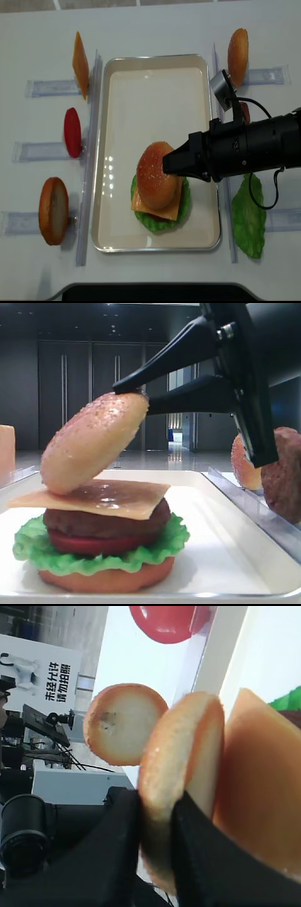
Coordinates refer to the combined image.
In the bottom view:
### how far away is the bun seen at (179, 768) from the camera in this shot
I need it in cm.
about 10.9 cm

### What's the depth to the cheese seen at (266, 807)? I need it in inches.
about 5.1 in

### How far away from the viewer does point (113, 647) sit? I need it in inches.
about 23.1 in

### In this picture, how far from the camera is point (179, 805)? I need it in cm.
about 10.3 cm

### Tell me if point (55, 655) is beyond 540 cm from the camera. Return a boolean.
false

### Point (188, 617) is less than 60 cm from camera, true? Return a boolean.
true

